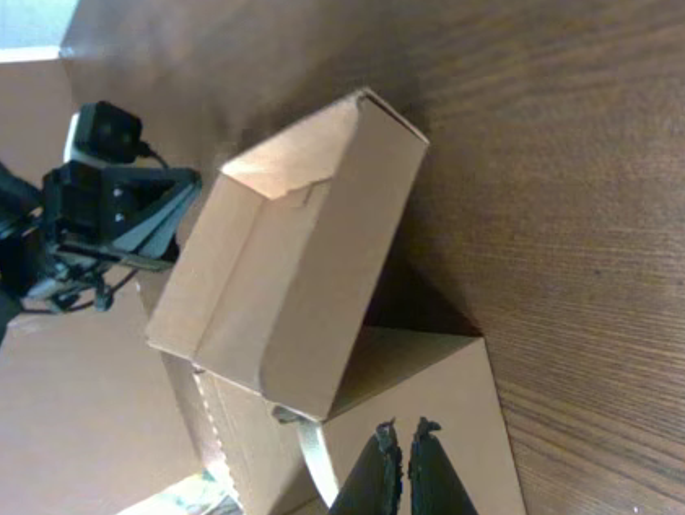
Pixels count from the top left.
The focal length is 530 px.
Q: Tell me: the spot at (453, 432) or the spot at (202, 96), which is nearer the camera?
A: spot at (453, 432)
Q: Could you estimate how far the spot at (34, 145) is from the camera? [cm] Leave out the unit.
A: 95.5
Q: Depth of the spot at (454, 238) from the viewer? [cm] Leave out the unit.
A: 26.4
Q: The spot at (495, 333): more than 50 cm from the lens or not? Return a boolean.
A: False
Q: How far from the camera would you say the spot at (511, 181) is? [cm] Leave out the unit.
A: 22.3
